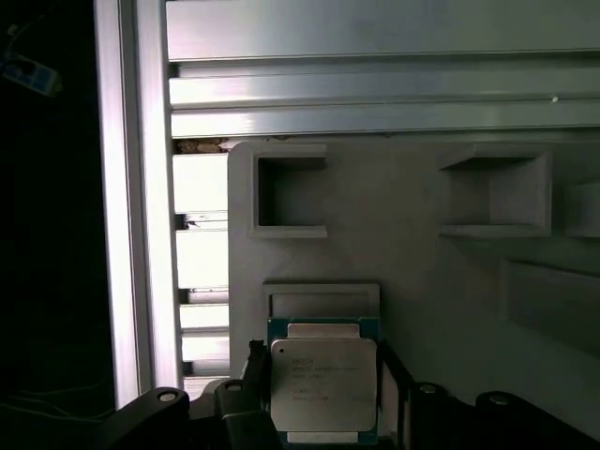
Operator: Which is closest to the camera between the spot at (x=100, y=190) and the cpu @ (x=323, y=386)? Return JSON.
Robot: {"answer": "cpu @ (x=323, y=386)"}
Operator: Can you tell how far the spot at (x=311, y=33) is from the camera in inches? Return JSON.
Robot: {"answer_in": 7.6}
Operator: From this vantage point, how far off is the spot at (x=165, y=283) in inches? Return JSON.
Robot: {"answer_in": 7.8}
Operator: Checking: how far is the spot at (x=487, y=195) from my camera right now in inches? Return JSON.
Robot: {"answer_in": 7.5}
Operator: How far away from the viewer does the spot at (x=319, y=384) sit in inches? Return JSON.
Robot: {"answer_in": 5.8}
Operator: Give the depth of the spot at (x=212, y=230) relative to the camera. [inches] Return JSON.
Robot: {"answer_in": 7.7}
